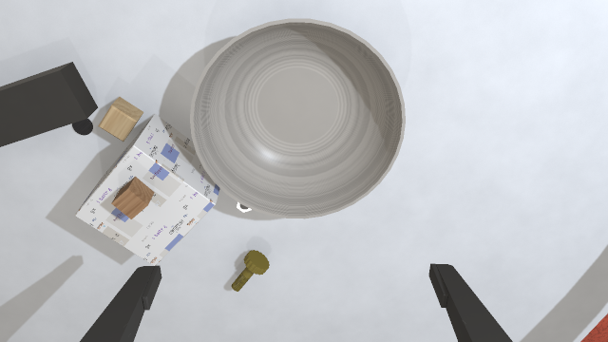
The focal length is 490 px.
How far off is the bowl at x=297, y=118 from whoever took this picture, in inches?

18.9 in from the camera.

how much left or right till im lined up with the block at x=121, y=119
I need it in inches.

About 6.4 in left.

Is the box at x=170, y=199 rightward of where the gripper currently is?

No.

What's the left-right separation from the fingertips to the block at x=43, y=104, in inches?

9.0 in left, more or less.

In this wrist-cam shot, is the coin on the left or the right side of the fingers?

It's left for the coin.

